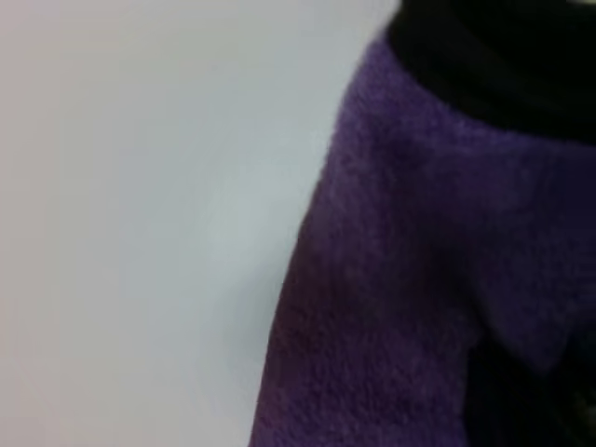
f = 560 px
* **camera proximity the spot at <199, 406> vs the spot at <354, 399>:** The spot at <199, 406>
